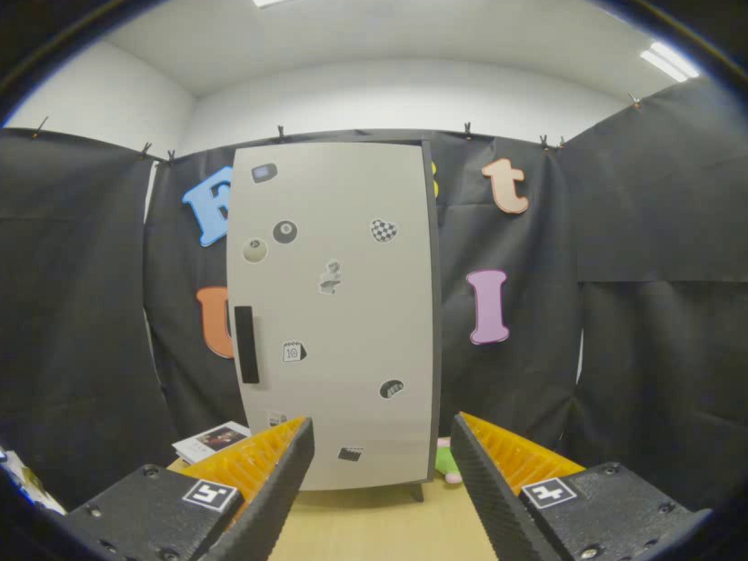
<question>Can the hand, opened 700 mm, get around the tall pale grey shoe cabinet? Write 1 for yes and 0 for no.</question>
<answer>1</answer>
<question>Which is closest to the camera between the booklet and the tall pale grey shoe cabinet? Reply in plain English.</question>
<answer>That would be the tall pale grey shoe cabinet.</answer>
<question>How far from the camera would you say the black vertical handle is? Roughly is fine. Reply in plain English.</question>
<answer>The depth is 357 mm.</answer>
